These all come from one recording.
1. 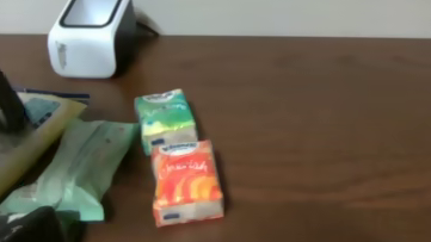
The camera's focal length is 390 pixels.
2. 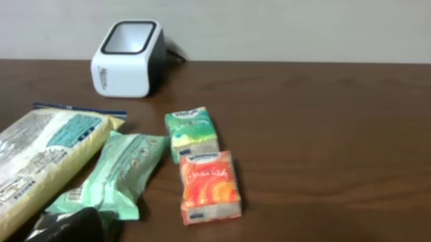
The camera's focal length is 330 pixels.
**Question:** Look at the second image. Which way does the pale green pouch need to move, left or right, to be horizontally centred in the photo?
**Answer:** Right.

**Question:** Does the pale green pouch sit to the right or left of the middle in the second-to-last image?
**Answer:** Left.

